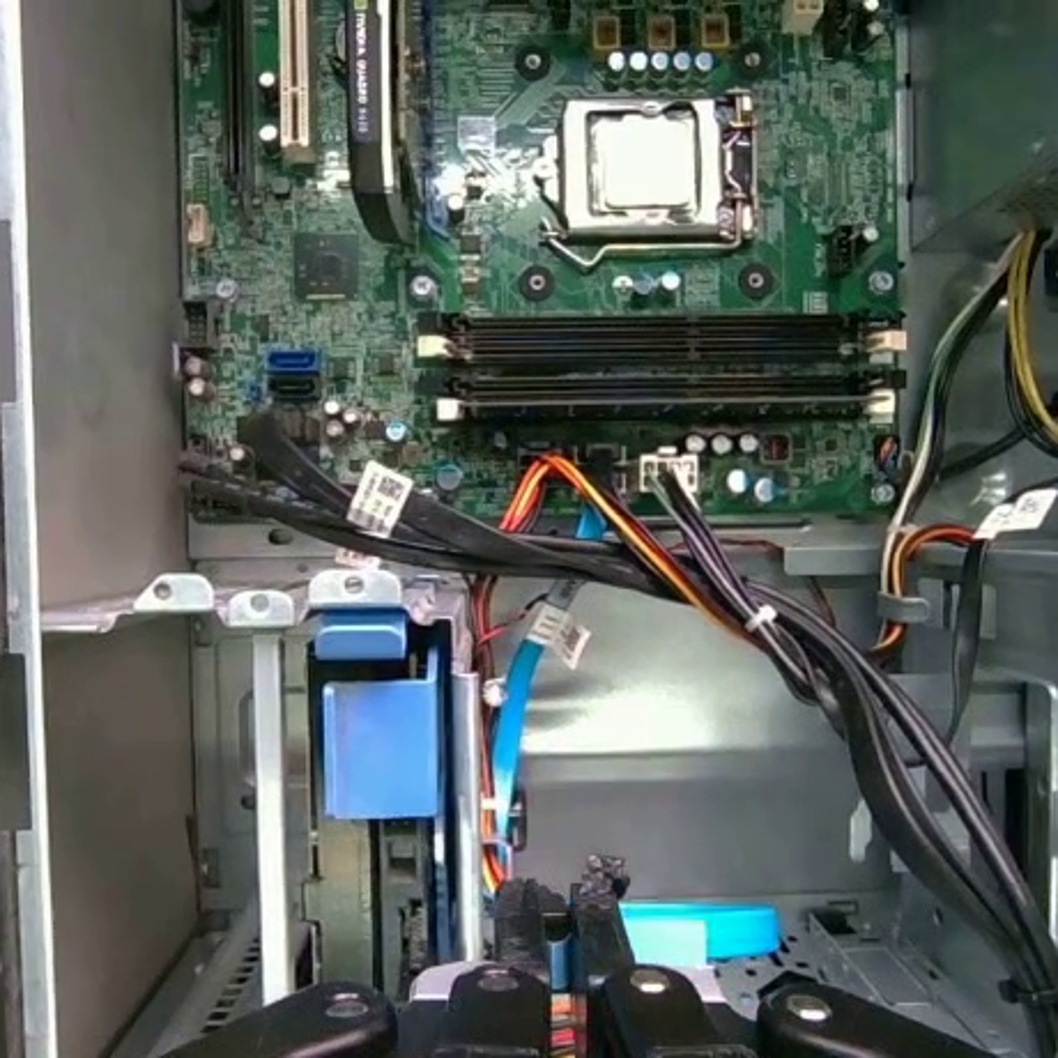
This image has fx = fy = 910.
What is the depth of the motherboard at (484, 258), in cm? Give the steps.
True span ≈ 24.4 cm
Edge pixels: (185, 258), (898, 258)
Span in pixels = 898 − 185 = 713 px
Distance = focal length × true span ÷ span in pixels = 910 × 24.4 ÷ 713 = 31.1 cm
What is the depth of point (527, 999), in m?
0.11
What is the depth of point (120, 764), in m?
0.25
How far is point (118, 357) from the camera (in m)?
0.25
